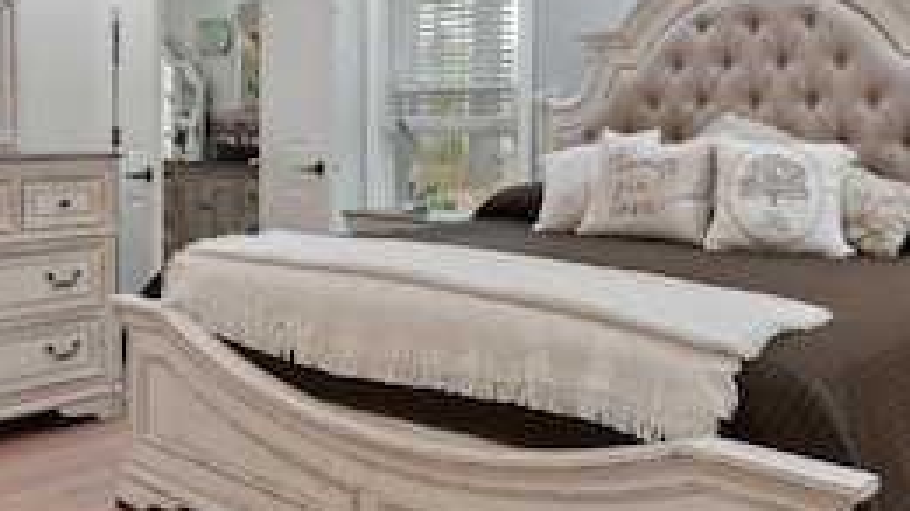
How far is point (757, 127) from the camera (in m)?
3.45
